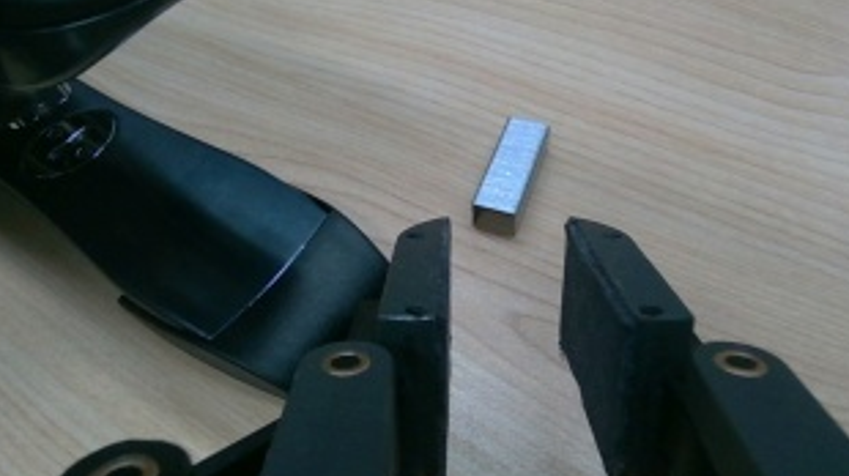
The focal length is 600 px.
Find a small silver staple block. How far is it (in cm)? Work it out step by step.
Pixel: (502, 195)
Endpoints: (488, 167), (532, 183)
Size in the image = √((532 - 488)² + (183 - 167)²) = 47 px
True size ≈ 1.3 cm
Depth = focal length × true size / size in the image = 600 × 1.3 / 47 = 16.6 cm
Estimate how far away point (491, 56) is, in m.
0.210
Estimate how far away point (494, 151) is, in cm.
18.4
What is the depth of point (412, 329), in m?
0.074
